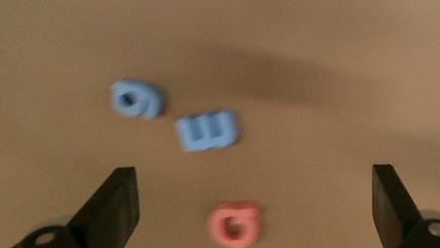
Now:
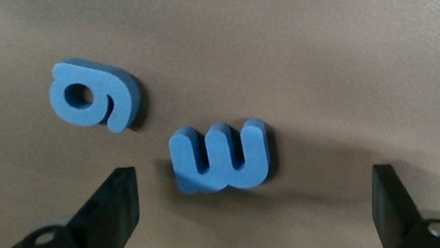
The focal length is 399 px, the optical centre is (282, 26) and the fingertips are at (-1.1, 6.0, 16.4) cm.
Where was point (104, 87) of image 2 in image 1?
[142, 94]
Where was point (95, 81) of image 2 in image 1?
[137, 91]
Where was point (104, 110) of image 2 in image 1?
[142, 107]
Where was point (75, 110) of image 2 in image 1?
[126, 107]
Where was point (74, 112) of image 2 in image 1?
[126, 109]
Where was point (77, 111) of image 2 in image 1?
[127, 108]
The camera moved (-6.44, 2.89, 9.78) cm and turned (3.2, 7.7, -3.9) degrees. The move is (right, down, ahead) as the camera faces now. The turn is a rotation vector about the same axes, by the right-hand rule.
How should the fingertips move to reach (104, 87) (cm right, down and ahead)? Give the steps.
In image 1: (142, 94)
Lens distortion: small
Without the rotation = (142, 94) rotated by (-3.2, -7.7, 3.9) degrees = (71, 110)
Parallax in x = 71 - 104 = -33 px
Pixels from centre = 71 - 282 = -211 px
Depth = (focal length * move right - pixels from centre * move ahead) / parallax = (399 * (-6.44) - (-211) * 9.78) / (-33) = (-2569.56 - (-2063.58)) / (-33) = -505.98 / (-33) = 15.3 cm
Right of the camera = (x - centre x) * depth / focal length = (104 - 282) * 15.3 / 399 = -6.8 cm
Down from the camera = (y - centre y) * depth / focal length = (87 - 26) * 15.3 / 399 = 2.3 cm
From the fingertips = (right, down, depth) - fingertips = (-6.8, 2.3, 15.3) - (-1.1, 6.0, 16.4) = (-5.7, -3.7, -1.1) cm
Would the fingertips close on that exact spot? no
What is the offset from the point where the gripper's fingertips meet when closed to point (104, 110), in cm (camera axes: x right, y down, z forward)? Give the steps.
In image 1: (142, 107)
Lens distortion: small
Without the rotation = (142, 107) rotated by (-3.2, -7.7, 3.9) degrees = (70, 124)
Parallax in x = 70 - 104 = -34 px
Pixels from centre = 70 - 282 = -212 px
Depth = (focal length * move right - pixels from centre * move ahead) / parallax = (399 * (-6.44) - (-212) * 9.78) / (-34) = (-2569.56 - (-2073.36)) / (-34) = -496.2 / (-34) = 14.6 cm
Right of the camera = (x - centre x) * depth / focal length = (104 - 282) * 14.6 / 399 = -6.5 cm
Down from the camera = (y - centre y) * depth / focal length = (110 - 26) * 14.6 / 399 = 3.1 cm
From the fingertips = (right, down, depth) - fingertips = (-6.5, 3.1, 14.6) - (-1.1, 6.0, 16.4) = (-5.4, -2.9, -1.8) cm
Would the fingertips close on that exact spot? no
